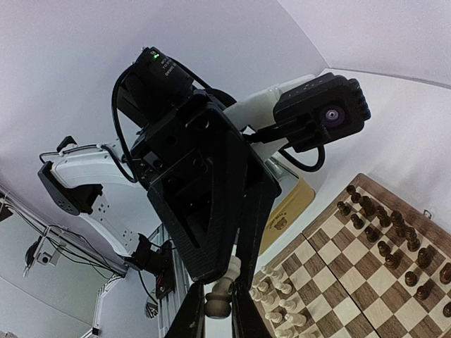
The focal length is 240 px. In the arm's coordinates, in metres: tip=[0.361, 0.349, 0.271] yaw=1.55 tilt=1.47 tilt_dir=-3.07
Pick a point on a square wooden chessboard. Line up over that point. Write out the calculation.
Square wooden chessboard: at (348, 295)
Going straight down, the gripper lands at: (218, 292)
Error right in the picture ~ -0.005 m (measured parallel to the ground, though from here the point appears right of the landing spot)
Error up in the picture ~ 0.068 m
Picture right, in the arm's axes = (cos(yaw), sin(yaw)) = (cos(1.55), sin(1.55)) = (0.021, 1.000)
Picture up, in the arm's axes = (-sin(yaw), cos(yaw)) = (-1.000, 0.021)
Move = error right * picture right + error up * picture up = -0.005 * (0.021, 1.000) + 0.068 * (-1.000, 0.021) = (-0.068, -0.004) m
Target = tip + move = (0.361, 0.349) + (-0.068, -0.004) = (0.293, 0.345) m
Distance to move = sqrt((-0.068)**2 + (-0.004)**2) = 0.068 m
Lined up to begin with (within 0.02 m)? 0.068 >= 0.02, so no
